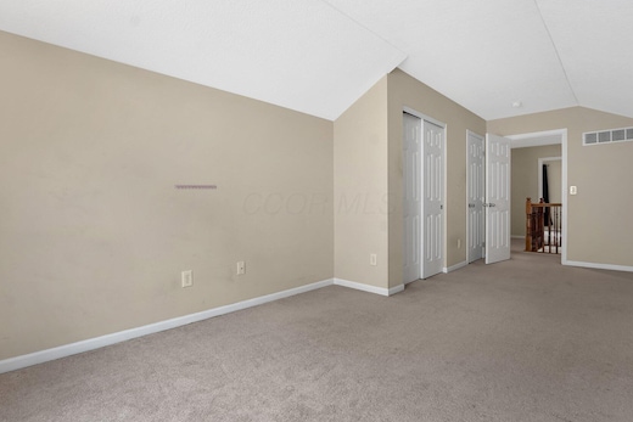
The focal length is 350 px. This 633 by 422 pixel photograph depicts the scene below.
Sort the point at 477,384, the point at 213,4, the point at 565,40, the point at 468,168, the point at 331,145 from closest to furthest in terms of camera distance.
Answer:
1. the point at 477,384
2. the point at 213,4
3. the point at 565,40
4. the point at 331,145
5. the point at 468,168

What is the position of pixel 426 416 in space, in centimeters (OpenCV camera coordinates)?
(52, 96, 166)

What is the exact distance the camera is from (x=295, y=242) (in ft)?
12.4

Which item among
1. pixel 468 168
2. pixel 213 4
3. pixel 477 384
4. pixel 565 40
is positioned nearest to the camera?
pixel 477 384

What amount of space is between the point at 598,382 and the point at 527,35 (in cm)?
277

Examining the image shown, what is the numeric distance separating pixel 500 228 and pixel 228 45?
4.97 metres

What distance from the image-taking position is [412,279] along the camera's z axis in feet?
14.0

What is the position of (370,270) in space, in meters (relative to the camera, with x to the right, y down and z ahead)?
(0.60, 0.65, 3.86)

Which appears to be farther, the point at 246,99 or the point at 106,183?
the point at 246,99

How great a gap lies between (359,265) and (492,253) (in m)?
2.69

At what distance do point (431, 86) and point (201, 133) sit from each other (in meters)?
2.98

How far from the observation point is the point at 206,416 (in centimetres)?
168

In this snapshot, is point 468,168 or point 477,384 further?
point 468,168

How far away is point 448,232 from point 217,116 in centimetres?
341

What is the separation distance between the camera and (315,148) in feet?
13.0

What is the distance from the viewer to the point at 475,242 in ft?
18.5

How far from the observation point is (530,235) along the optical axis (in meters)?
7.04

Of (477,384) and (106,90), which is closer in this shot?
(477,384)

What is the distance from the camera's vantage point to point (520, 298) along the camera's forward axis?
3582mm

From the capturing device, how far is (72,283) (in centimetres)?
234

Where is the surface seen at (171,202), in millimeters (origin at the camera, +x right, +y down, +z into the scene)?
(-1153, -71, 2799)

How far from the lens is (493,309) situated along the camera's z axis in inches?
128

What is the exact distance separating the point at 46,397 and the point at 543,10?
403 cm
